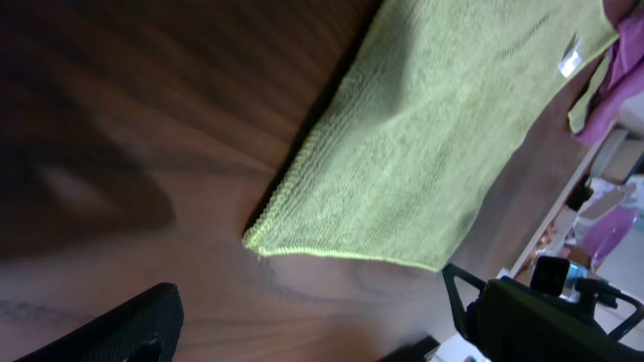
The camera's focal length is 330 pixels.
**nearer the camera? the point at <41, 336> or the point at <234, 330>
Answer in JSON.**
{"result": "point at <41, 336>"}

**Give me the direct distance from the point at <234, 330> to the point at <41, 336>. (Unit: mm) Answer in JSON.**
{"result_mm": 84}

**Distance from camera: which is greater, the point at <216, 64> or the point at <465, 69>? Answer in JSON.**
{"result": "point at <465, 69>"}

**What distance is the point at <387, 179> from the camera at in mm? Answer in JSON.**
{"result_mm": 192}

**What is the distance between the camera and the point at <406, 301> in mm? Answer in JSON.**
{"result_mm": 357}

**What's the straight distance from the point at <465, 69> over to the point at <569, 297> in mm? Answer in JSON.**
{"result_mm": 281}

